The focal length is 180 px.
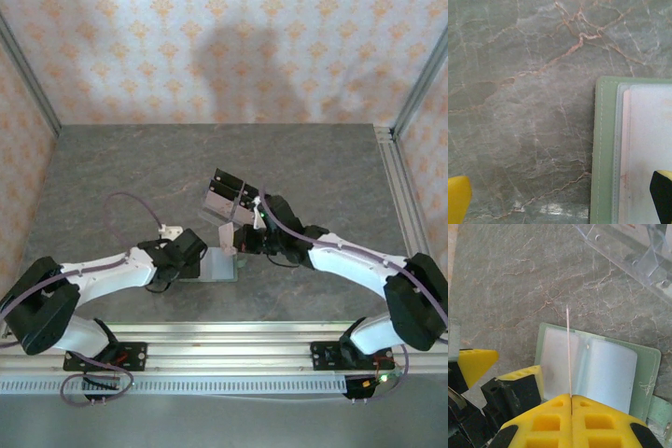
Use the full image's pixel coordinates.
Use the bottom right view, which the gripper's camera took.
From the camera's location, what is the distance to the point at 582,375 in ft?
0.691

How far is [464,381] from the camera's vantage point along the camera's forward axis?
25.7cm

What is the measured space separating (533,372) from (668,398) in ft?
0.436

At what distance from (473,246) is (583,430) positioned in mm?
525

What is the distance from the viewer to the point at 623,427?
0.060m

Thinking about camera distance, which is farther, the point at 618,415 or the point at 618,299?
the point at 618,299

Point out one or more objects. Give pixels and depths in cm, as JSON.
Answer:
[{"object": "stand", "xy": [649, 252], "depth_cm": 16.7}, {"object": "card", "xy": [554, 359], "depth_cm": 24.3}, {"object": "holder", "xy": [647, 364], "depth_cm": 16.3}]

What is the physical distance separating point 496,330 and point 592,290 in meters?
0.225

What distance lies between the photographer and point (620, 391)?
0.578ft

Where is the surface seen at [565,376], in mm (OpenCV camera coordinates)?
(8, 51, 229)

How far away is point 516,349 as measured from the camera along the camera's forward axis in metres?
0.311

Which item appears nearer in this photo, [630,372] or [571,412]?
[571,412]

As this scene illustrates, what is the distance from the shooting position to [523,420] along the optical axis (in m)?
0.069

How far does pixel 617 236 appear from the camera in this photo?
191 millimetres

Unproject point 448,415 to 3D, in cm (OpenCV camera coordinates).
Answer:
(-10.2, 7.3, 17.3)

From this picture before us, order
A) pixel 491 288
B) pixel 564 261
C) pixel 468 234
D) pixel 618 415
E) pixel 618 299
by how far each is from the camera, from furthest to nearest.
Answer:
pixel 468 234 > pixel 491 288 > pixel 564 261 > pixel 618 299 > pixel 618 415

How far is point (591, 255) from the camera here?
0.214 m

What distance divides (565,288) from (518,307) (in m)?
0.108
